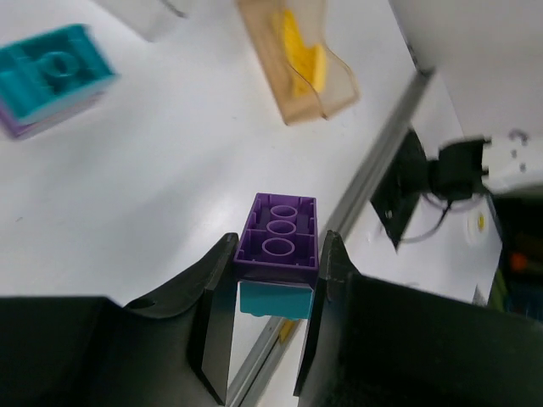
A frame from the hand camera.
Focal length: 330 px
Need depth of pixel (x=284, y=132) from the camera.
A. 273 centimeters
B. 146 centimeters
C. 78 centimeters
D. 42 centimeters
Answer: D. 42 centimeters
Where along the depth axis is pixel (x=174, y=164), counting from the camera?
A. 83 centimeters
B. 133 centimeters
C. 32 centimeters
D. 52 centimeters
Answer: C. 32 centimeters
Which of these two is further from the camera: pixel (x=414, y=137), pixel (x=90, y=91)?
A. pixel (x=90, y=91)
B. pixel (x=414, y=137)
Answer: B. pixel (x=414, y=137)
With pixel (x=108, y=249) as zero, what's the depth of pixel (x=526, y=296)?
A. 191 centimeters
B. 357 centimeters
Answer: B. 357 centimeters
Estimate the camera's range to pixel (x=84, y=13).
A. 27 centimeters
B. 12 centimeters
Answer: A. 27 centimeters
